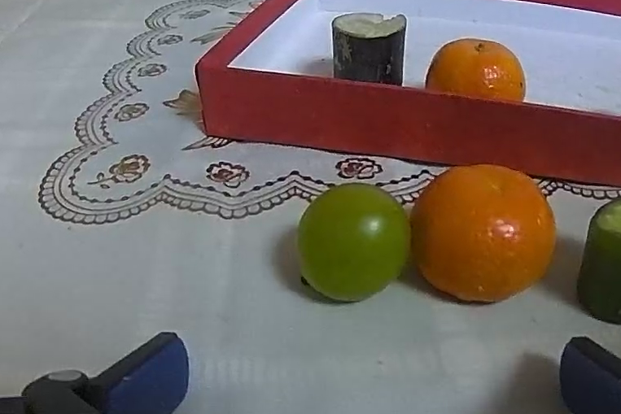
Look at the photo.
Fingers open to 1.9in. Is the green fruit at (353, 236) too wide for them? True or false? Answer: False.
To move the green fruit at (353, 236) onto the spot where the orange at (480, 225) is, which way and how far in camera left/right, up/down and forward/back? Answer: Right 1.4in / up 0.1in / forward 0.2in.
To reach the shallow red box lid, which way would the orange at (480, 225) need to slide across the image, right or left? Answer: Right.
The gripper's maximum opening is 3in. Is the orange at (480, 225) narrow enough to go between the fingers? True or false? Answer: True.
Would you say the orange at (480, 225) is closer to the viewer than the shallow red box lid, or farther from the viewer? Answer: Closer.
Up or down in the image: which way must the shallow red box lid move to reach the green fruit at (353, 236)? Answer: Down.
